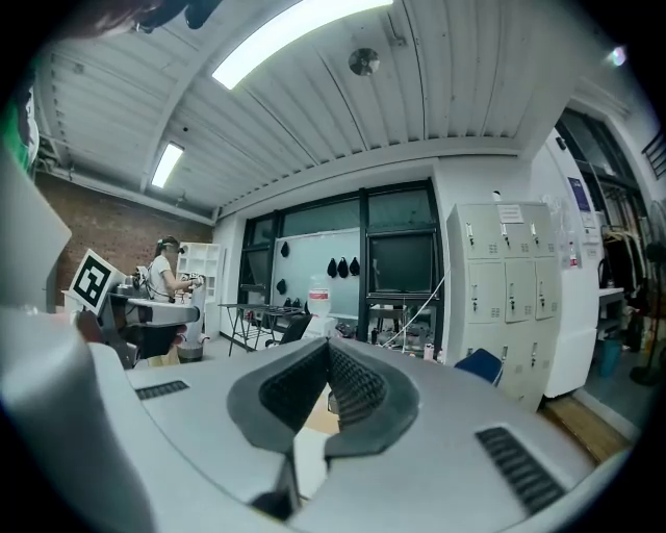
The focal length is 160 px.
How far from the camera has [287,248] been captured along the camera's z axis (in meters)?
2.702

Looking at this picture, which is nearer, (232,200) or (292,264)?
(292,264)

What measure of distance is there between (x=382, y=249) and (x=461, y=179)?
1.265 meters

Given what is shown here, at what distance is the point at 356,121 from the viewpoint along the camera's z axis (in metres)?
1.348

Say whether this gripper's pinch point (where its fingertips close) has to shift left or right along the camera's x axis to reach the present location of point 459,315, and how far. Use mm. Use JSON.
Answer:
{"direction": "right", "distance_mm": 978}

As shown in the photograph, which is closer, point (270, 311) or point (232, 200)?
point (270, 311)

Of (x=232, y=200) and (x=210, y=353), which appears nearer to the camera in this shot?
(x=210, y=353)

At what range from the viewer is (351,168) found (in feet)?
6.163

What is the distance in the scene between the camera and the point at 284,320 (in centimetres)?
258.1

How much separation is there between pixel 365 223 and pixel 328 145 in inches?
44.21

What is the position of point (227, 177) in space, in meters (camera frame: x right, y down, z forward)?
(-1.801, -1.465, 2.229)

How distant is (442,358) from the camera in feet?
3.976

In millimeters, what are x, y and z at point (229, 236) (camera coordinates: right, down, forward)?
(-2279, -569, 3123)

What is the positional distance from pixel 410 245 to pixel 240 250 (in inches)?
130.87

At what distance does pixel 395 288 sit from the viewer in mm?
1995

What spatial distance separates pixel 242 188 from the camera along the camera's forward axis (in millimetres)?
2619

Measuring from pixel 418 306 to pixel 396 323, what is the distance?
0.347 metres

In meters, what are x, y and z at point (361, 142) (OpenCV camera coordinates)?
(0.364, -1.476, 1.640)

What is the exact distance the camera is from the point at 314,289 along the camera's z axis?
1.665 m

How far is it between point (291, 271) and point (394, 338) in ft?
6.156

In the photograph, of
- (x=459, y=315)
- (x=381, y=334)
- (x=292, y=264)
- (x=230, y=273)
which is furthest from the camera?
(x=230, y=273)

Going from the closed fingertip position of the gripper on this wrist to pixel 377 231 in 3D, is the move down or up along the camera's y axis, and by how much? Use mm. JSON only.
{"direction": "up", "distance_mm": 449}

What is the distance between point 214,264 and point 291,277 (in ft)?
6.083

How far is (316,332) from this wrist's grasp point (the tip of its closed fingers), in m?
1.568

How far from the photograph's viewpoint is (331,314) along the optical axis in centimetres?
218.1

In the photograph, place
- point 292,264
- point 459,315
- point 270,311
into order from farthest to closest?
point 292,264, point 270,311, point 459,315

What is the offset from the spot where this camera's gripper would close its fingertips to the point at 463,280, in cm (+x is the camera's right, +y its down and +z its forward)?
(95.3, 7.8, 82.9)
